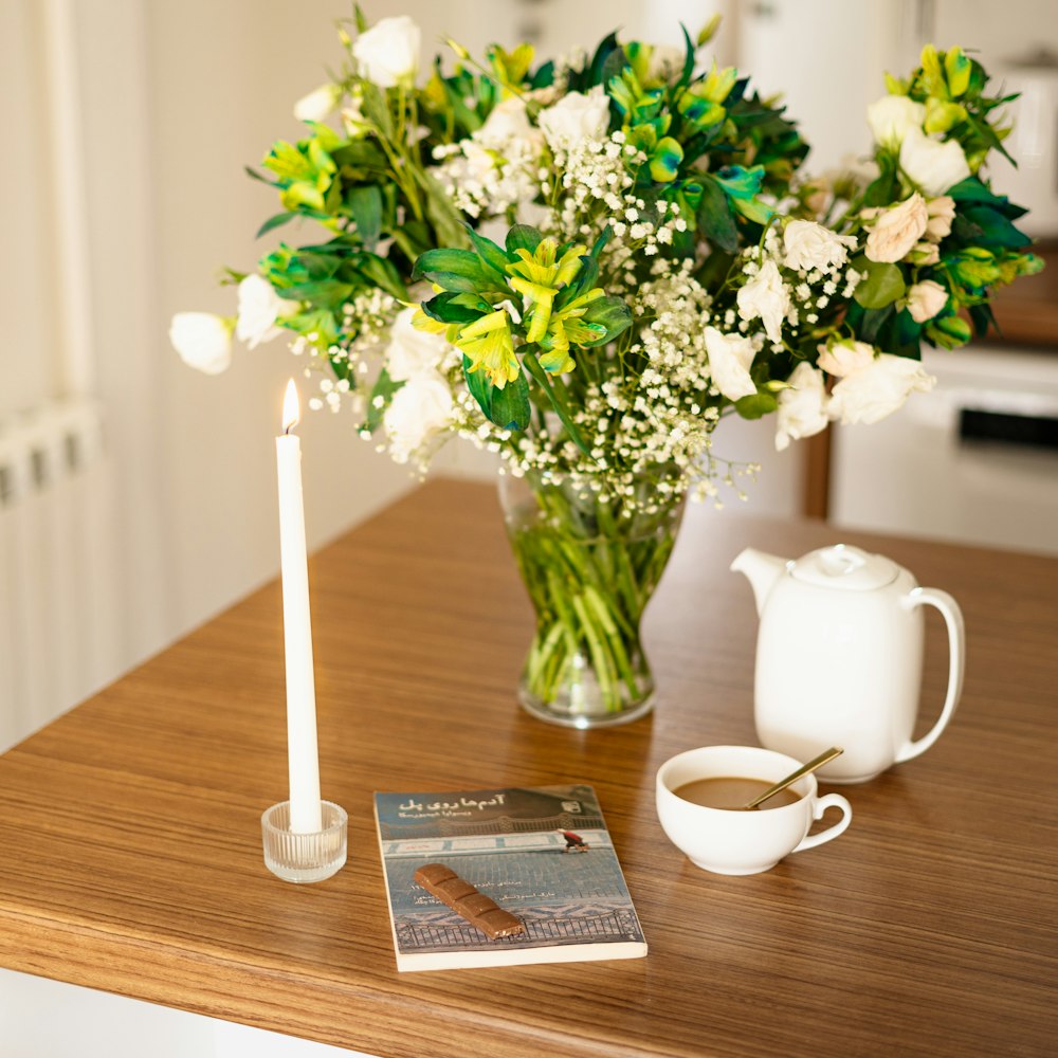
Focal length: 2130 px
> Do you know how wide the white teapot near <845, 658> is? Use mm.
Best guess: 140 millimetres.
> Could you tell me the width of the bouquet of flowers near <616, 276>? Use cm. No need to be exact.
Looks like 51 centimetres.
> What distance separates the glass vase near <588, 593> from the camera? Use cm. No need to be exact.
Looks like 135 centimetres.
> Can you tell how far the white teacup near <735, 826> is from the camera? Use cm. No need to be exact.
The white teacup near <735, 826> sits about 118 centimetres away.
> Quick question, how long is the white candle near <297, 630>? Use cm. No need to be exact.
I make the white candle near <297, 630> about 24 centimetres.
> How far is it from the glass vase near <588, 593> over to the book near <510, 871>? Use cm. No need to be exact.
I get 22 centimetres.
